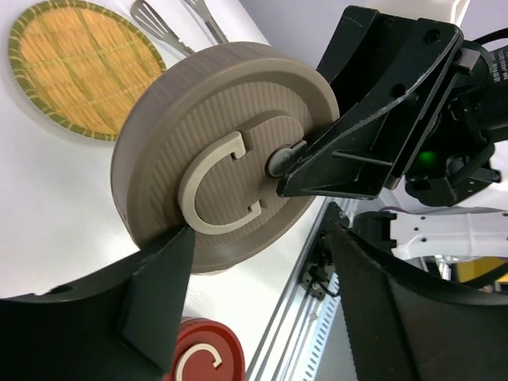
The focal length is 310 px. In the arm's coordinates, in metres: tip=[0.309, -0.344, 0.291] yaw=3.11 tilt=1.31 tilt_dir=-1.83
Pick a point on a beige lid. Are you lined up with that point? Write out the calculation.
Beige lid: at (200, 136)
Going straight down, the gripper lands at: (230, 238)
Error right in the picture ≈ -0.044 m
Error up in the picture ≈ 0.028 m
Picture right, in the arm's axes = (cos(yaw), sin(yaw)) = (cos(3.11), sin(3.11)) = (-1.000, 0.032)
Picture up, in the arm's axes = (-sin(yaw), cos(yaw)) = (-0.032, -1.000)
Move = error right × picture right + error up × picture up = -0.044 × (-1.000, 0.032) + 0.028 × (-0.032, -1.000) = (0.043, -0.029) m
Goal = tip + move = (0.309, -0.344) + (0.043, -0.029) = (0.352, -0.373) m
Distance to move = √(0.043² + (-0.029)²) = 0.052 m
Lined up (within 0.02 m)? 0.052 ≥ 0.02, so no
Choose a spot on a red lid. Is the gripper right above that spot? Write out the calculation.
Red lid: at (209, 353)
Going straight down, the gripper lands at: (230, 238)
Error right in the picture ≈ 0.108 m (as if seen from straight overhead; perspective puts the point's pixel left of the landing spot)
Error up in the picture ≈ -0.084 m
Picture right, in the arm's axes = (cos(yaw), sin(yaw)) = (cos(3.11), sin(3.11)) = (-1.000, 0.032)
Picture up, in the arm's axes = (-sin(yaw), cos(yaw)) = (-0.032, -1.000)
Move = error right × picture right + error up × picture up = 0.108 × (-1.000, 0.032) + (-0.084) × (-0.032, -1.000) = (-0.105, 0.087) m
Goal = tip + move = (0.309, -0.344) + (-0.105, 0.087) = (0.204, -0.257) m
Distance to move = √((-0.105)² + 0.087²) = 0.136 m
Lined up (within 0.02 m)? 0.136 ≥ 0.02, so no
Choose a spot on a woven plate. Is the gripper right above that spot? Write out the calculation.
Woven plate: at (83, 63)
Going straight down, the gripper lands at: (230, 238)
Error right in the picture ≈ -0.071 m
Error up in the picture ≈ 0.238 m
Picture right, in the arm's axes = (cos(yaw), sin(yaw)) = (cos(3.11), sin(3.11)) = (-1.000, 0.032)
Picture up, in the arm's axes = (-sin(yaw), cos(yaw)) = (-0.032, -1.000)
Move = error right × picture right + error up × picture up = -0.071 × (-1.000, 0.032) + 0.238 × (-0.032, -1.000) = (0.063, -0.240) m
Goal = tip + move = (0.309, -0.344) + (0.063, -0.240) = (0.372, -0.584) m
Distance to move = √(0.063² + (-0.240)²) = 0.248 m
Lined up (within 0.02 m)? 0.248 ≥ 0.02, so no
